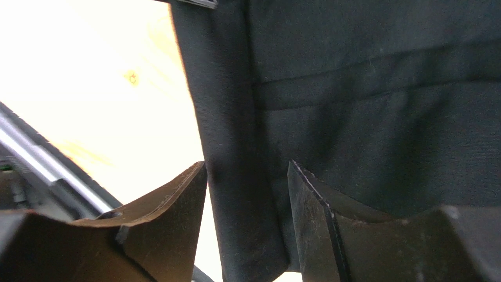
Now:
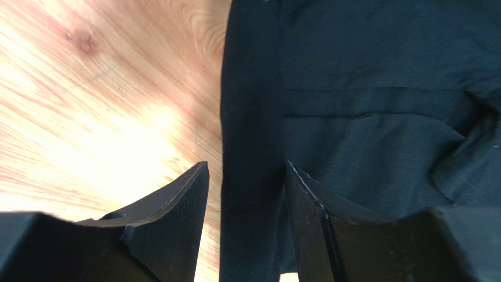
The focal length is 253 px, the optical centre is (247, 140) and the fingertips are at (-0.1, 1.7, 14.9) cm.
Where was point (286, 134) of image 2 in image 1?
[276, 127]
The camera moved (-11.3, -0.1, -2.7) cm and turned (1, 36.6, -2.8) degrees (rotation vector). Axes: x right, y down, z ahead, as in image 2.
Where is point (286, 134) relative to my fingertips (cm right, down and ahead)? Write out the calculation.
Match in image 1: (276, 127)
Lens distortion: small
Without the rotation = (276, 127) rotated by (-1, -36.6, 2.8) degrees = (101, 127)
Disparity in x = 101 - 286 = -185 px
Pixels from centre = 101 - 247 = -146 px
Depth = (focal length × move right - pixels from centre × move ahead) / disparity = (253 × (-11.3) - (-146) × (-2.7)) / (-185) = (-2858.9 - 394.2) / (-185) = -3253.1 / (-185) = 17.6 cm
Right of the camera = (x - centre x) × depth / focal length = (286 - 247) × 17.6 / 253 = 2.7 cm
Down from the camera = (y - centre y) × depth / focal length = (134 - 140) × 17.6 / 253 = -0.4 cm
From the fingertips = (right, down, depth) - fingertips = (2.7, -0.4, 17.6) - (-0.1, 1.7, 14.9) = (2.8, -2.1, 2.7) cm
If I closed now, would that point be between the fingertips? no
